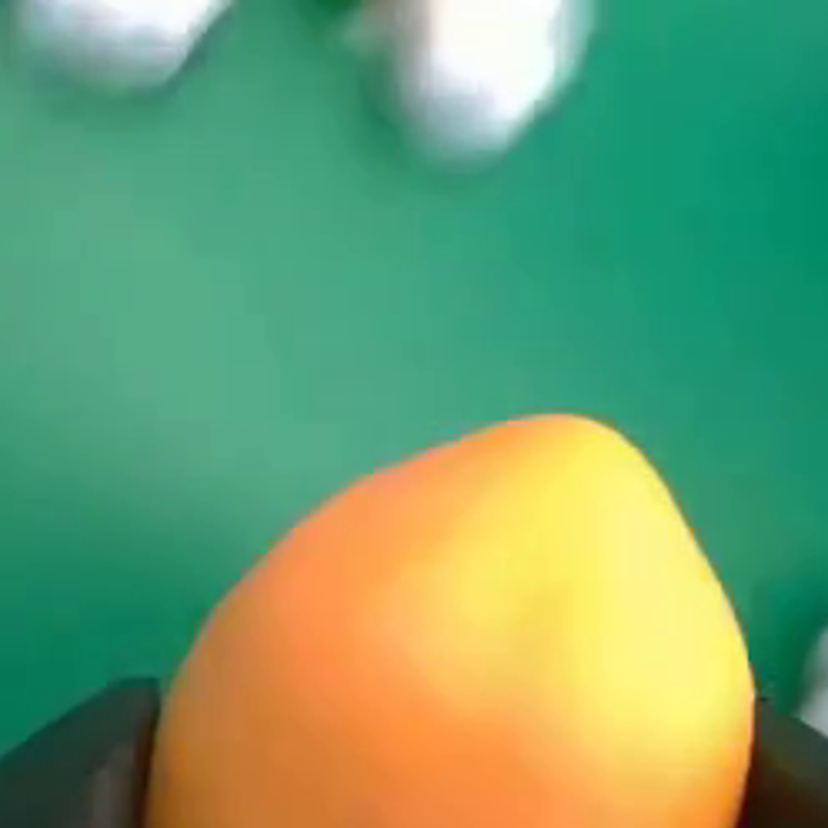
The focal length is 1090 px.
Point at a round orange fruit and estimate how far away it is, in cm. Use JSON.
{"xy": [462, 706], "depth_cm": 8.0}
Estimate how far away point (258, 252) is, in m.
0.212
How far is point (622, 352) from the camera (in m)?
0.229
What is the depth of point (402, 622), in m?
0.082
